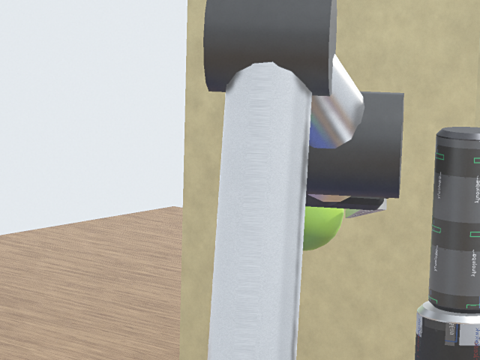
how far is the surface at (357, 79) from the surface at (441, 298) in real life
Measure in cm. 237 centimeters.
How far is the surface at (304, 313) away from the surface at (466, 184)? Measure in cm. 255 centimeters.
How far away from the viewer does the surface at (357, 79) sit? Measure in cm. 343 centimeters.
how far away is the surface at (334, 91) from the surface at (440, 235)
Measure in cm. 14 centimeters.
How far off is the surface at (415, 278) from whoever took this picture? Measure in cm. 338 centimeters.
What depth does the camera see the surface at (441, 298) at? Measure in cm. 109 centimeters.
How do the surface at (466, 184) and the surface at (304, 313) compare, which is closer to the camera? The surface at (466, 184).
